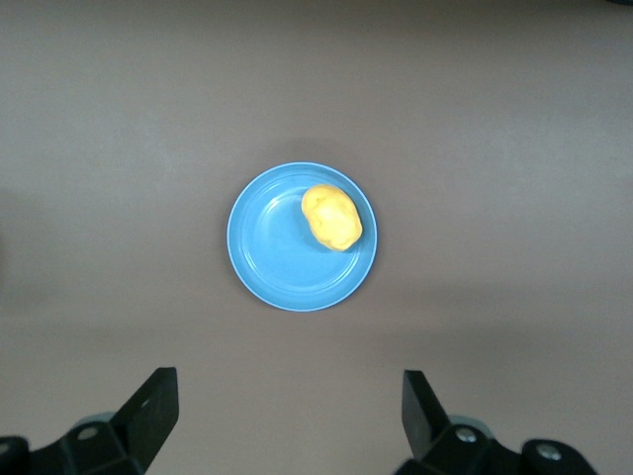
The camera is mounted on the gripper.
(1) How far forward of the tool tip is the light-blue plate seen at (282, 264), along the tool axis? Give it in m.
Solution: Roughly 0.356 metres
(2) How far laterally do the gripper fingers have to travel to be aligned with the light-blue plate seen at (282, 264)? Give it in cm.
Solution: 3.5 centimetres left
